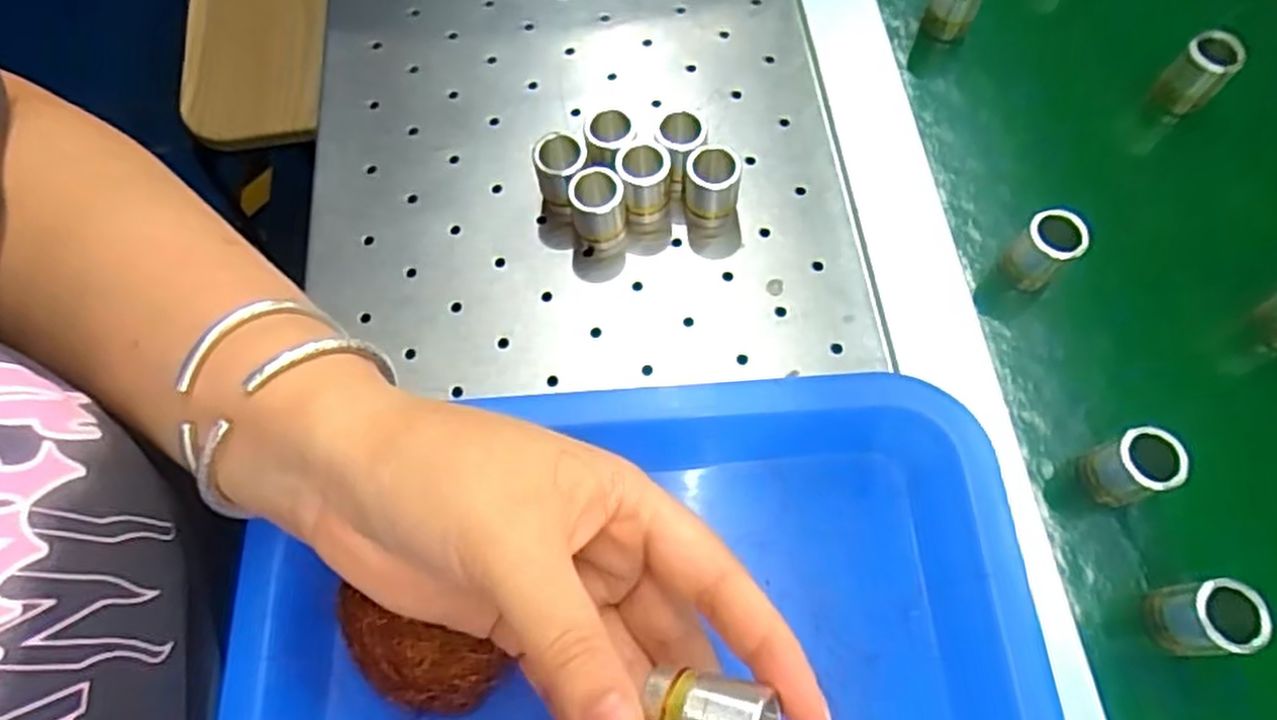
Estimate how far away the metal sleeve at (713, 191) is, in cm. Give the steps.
Endpoints: (712, 144), (712, 227)
True size ~ 3.6 cm
Size in the image = 227 - 144 = 83 px
Focal length ~ 750 px
Depth = focal length * true size / size in the image = 750 * 3.6 / 83 = 32.5 cm
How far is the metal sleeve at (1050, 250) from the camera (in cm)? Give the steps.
Endpoints: (1006, 278), (1080, 216)
True size ~ 4.0 cm
Size in the image = sqrt((1080 - 1006)**2 + (278 - 216)**2) = 97 px
Depth = focal length * true size / size in the image = 750 * 4.0 / 97 = 30.9 cm
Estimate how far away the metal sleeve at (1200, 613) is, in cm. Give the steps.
Endpoints: (1146, 619), (1271, 614)
True size ~ 4.3 cm
Size in the image = sqrt((1271 - 1146)**2 + (619 - 614)**2) = 125 px
Depth = focal length * true size / size in the image = 750 * 4.3 / 125 = 25.8 cm
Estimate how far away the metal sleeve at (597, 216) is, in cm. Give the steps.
Endpoints: (591, 167), (606, 253)
True size ~ 3.7 cm
Size in the image = sqrt((606 - 591)**2 + (253 - 167)**2) = 87 px
Depth = focal length * true size / size in the image = 750 * 3.7 / 87 = 31.9 cm
